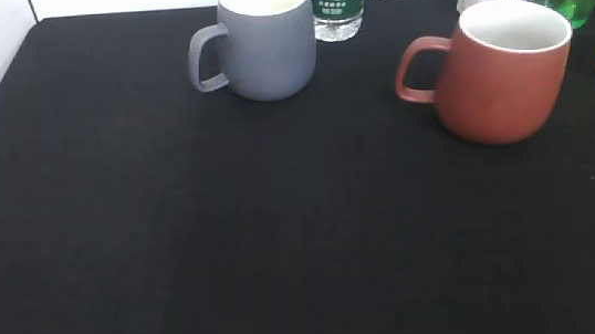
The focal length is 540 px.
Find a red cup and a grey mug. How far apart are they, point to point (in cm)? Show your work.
Red cup: pixel (494, 95), depth ≈ 40.3 cm
Grey mug: pixel (267, 43), depth ≈ 45.0 cm
Offset in the image plane ≈ 17.5 cm
Depth offset = 45.0 - 40.3 = 4.7 cm
Straight-line distance = sqrt(offset in the image plane^2 + depth offset^2) = sqrt(17.5^2 + 4.7^2) = 18.1 cm
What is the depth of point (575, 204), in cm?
38.4
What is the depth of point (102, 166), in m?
0.444
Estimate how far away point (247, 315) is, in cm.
33.7
